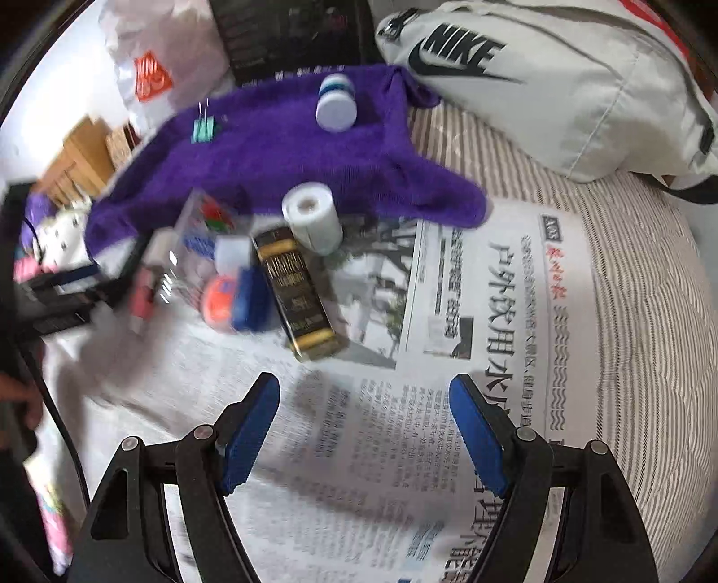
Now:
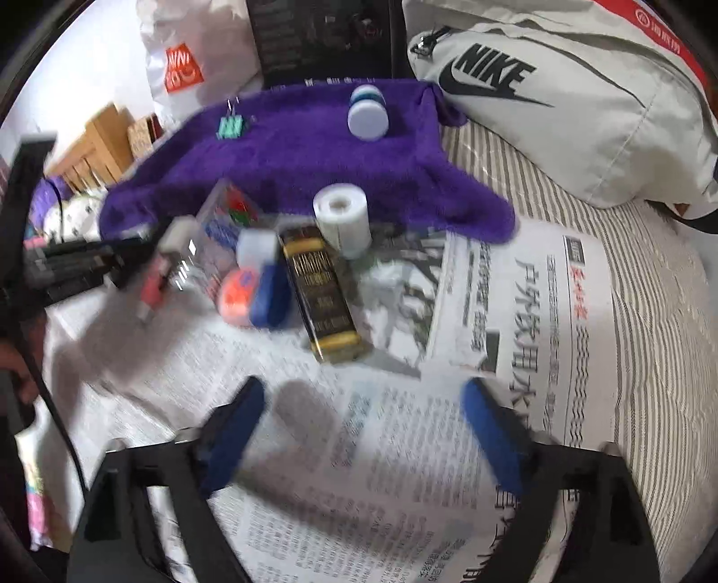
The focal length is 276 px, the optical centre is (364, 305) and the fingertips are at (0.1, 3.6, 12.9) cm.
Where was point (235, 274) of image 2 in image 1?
[215, 281]
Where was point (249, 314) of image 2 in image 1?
[231, 318]
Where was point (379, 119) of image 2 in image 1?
[347, 110]
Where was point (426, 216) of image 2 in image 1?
[396, 206]
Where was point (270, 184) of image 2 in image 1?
[241, 188]
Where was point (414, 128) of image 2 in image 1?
[383, 115]
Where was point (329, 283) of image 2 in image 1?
[302, 283]
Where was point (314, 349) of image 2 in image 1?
[293, 348]
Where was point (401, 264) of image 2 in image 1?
[373, 256]
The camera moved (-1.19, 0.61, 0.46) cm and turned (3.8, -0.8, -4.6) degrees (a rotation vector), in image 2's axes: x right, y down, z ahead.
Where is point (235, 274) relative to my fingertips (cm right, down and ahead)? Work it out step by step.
Same point in image 1: (215, 281)
Lens distortion: too large to triangulate
Depth by eye ~ 13.6 cm
Right of the camera ~ -6.9 cm
Down from the camera ~ -1.6 cm
Offset = (right, down, depth) - fingertips = (-6.9, -1.6, 13.6) - (0.1, 3.6, 12.9) = (-7.0, -5.2, 0.7) cm
Is that point where the fingertips would close? no
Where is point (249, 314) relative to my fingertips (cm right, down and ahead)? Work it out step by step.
Same point in image 1: (231, 318)
Lens distortion: too large to triangulate
Depth by eye ~ 12.6 cm
Right of the camera ~ -5.6 cm
Down from the camera ~ 0.4 cm
Offset = (right, down, depth) - fingertips = (-5.6, 0.4, 12.6) - (0.1, 3.6, 12.9) = (-5.7, -3.2, -0.3) cm
Is that point where the fingertips would close? no
